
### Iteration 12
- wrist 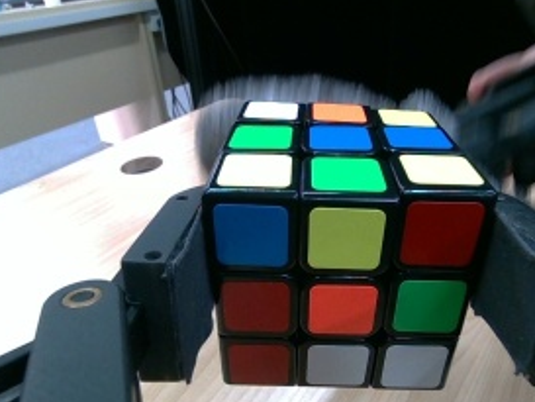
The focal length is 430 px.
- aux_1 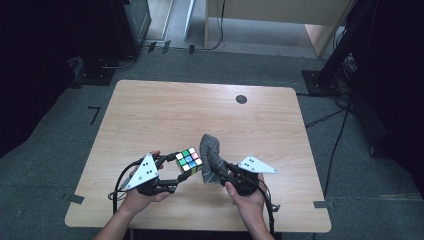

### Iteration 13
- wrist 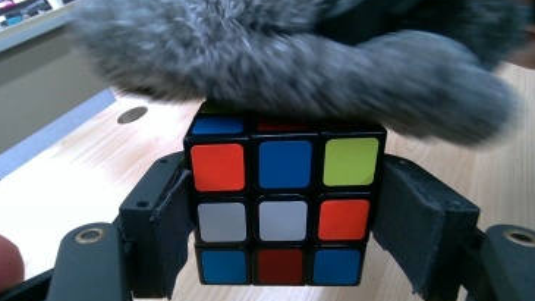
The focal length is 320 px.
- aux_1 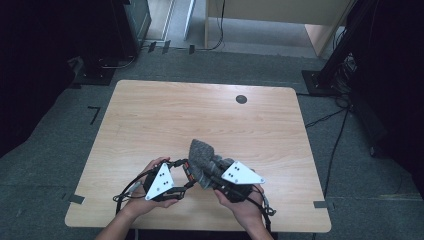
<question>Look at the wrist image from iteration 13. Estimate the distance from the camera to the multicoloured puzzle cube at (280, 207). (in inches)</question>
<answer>3.8 inches</answer>
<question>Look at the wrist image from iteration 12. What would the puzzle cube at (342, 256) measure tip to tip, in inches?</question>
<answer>3.5 inches</answer>
